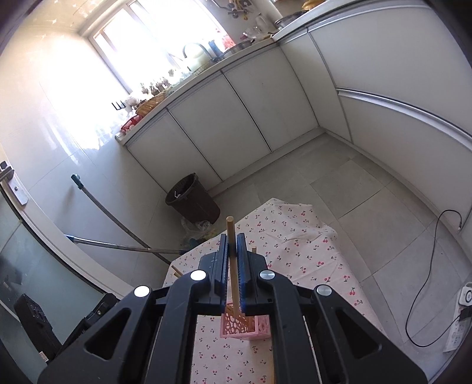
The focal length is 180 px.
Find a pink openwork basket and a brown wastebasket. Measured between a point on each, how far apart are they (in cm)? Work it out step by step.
Pink openwork basket: at (236, 325), depth ≈ 29.9 cm
Brown wastebasket: at (187, 196), depth ≈ 100.7 cm
Offset across the image ≈ 36.7 cm
Depth offset = 100.7 − 29.9 = 70.8 cm
Distance = √(offset across the image² + depth offset²) = √(36.7² + 70.8²) = 79.7 cm
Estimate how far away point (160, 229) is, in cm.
103.6
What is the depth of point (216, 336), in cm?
34.9
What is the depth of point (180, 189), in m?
1.19
